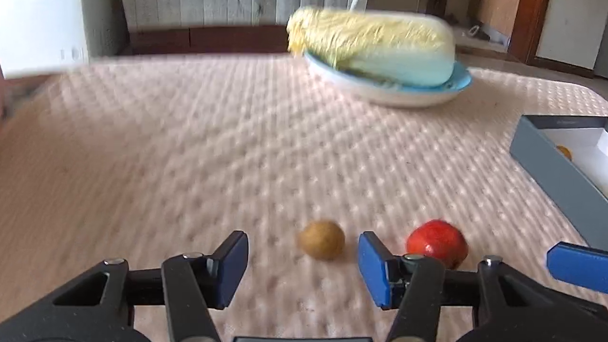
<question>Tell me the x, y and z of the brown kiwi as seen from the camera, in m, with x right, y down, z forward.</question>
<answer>(0.010, 0.046, 0.192)</answer>
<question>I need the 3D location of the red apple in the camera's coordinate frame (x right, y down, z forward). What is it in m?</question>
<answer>(0.073, 0.046, 0.179)</answer>
